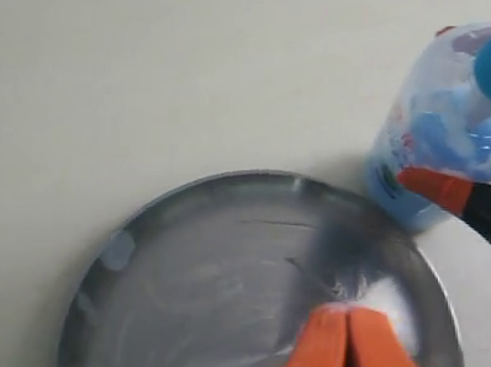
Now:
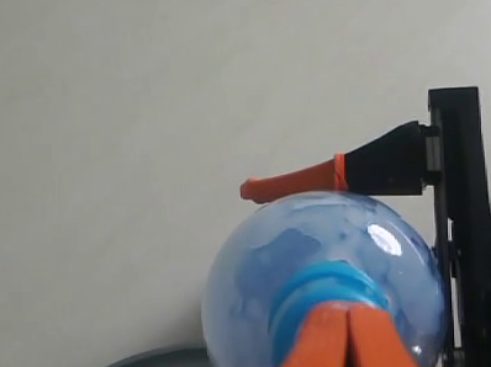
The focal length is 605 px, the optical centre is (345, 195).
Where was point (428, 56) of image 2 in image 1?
out of view
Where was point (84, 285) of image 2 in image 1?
[251, 136]
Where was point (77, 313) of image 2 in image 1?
[241, 151]
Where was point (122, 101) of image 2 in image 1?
[306, 40]
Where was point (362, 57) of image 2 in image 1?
hidden
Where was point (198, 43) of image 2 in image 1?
[363, 25]
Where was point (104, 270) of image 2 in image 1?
[266, 132]
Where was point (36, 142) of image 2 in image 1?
[244, 42]
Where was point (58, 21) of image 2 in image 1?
out of view
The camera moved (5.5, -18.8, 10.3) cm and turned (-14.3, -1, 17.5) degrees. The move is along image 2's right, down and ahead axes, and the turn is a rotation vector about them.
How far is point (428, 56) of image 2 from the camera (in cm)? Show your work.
In image 1: out of view, so can't triangulate
Depth by eye ≈ 42.9 cm
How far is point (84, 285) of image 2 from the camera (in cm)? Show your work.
In image 1: (251, 136)
Lens distortion: small
Corrected for the turn = (251, 136) rotated by (14.3, 1, -17.5) degrees = (219, 11)
Disparity in y = 11 - 285 = -274 px
Pixels from centre = 11 - 195 = -184 px
Depth = (focal length × move down - pixels from centre × move ahead) / disparity = (605 × (-18.8) - (-184) × 10.3) / (-274) = (-11374 - (-1895.2)) / (-274) = -9478.8 / (-274) = 34.6 cm
